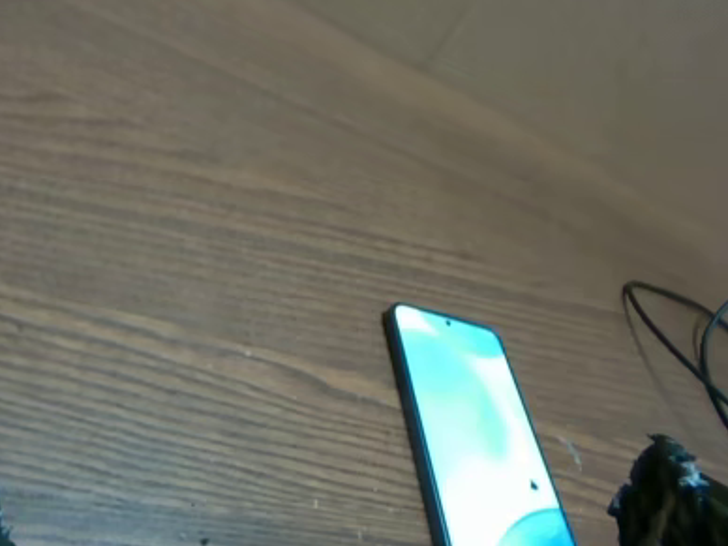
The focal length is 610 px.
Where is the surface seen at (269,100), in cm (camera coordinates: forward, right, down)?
(39.6, -6.3, -11.3)

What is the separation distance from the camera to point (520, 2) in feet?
1.833

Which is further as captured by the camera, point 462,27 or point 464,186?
point 462,27

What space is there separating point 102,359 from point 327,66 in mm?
339

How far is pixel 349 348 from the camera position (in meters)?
0.290

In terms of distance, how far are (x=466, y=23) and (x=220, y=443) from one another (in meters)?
0.471

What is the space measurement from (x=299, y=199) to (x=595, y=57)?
41.0 cm

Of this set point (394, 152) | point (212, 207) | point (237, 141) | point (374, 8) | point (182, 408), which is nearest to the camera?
point (182, 408)

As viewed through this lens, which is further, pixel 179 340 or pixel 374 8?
pixel 374 8

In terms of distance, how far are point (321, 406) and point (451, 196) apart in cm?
24.1

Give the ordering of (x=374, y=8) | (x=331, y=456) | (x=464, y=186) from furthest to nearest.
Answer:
(x=374, y=8) → (x=464, y=186) → (x=331, y=456)

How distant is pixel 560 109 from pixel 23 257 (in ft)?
1.859

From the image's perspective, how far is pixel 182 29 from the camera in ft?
1.287

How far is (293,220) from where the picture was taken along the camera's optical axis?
1.078ft

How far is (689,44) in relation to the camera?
0.624 metres

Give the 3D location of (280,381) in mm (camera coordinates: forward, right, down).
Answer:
(252, -35, 45)

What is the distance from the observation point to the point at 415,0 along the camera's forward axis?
1.767ft

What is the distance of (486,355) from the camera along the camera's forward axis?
33.5 centimetres

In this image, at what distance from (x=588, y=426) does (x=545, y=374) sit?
0.037 m

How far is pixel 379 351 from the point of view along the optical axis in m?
0.301

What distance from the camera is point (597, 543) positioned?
0.304 metres

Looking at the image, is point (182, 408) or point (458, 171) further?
point (458, 171)

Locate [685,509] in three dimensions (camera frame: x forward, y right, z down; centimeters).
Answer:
(8.6, 4.3, 3.2)
